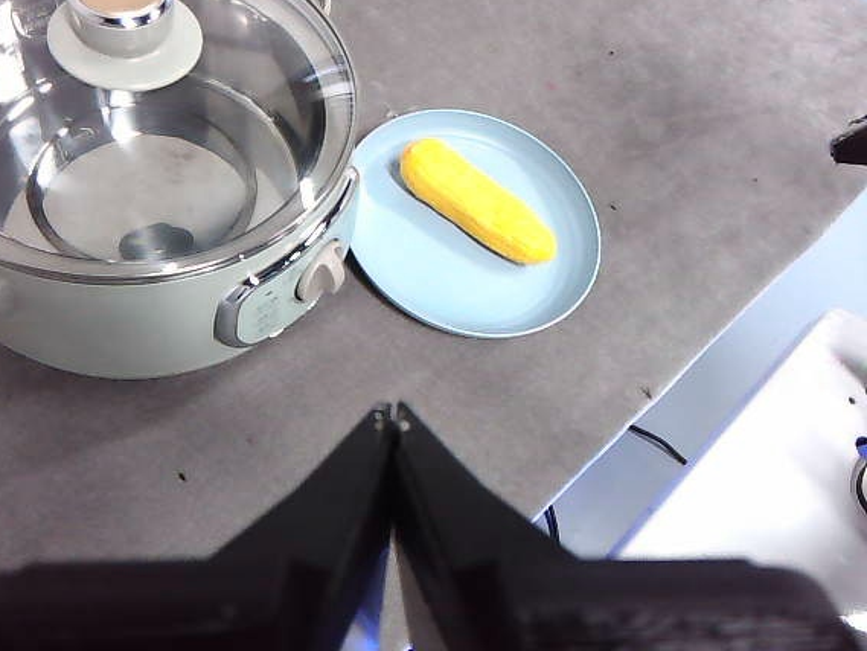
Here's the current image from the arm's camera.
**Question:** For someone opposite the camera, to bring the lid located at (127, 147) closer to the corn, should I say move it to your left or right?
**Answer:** left

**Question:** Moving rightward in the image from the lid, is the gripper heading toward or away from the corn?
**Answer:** toward

